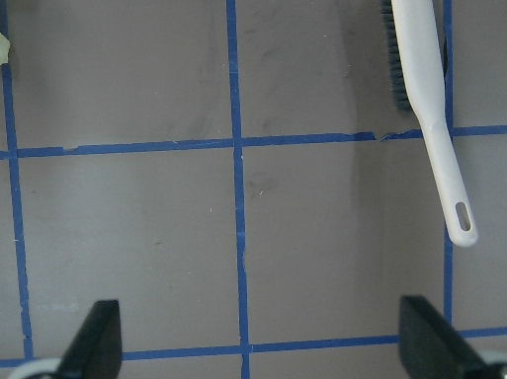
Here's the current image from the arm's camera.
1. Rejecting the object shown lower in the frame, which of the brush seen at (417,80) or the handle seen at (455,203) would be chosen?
the brush
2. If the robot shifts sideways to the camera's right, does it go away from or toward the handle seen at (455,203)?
toward
